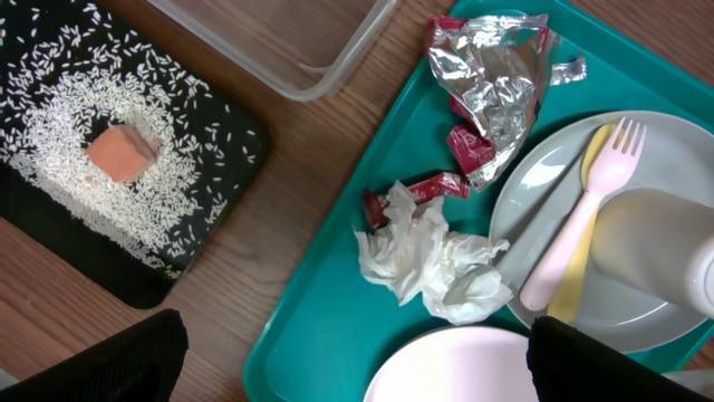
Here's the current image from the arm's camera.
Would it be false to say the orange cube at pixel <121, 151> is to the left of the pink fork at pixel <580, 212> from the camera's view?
no
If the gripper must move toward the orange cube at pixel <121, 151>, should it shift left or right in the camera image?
left
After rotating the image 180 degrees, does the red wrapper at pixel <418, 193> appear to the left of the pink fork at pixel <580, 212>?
no
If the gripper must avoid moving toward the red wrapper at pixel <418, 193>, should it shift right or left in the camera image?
left
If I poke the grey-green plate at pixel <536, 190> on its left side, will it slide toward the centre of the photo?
no
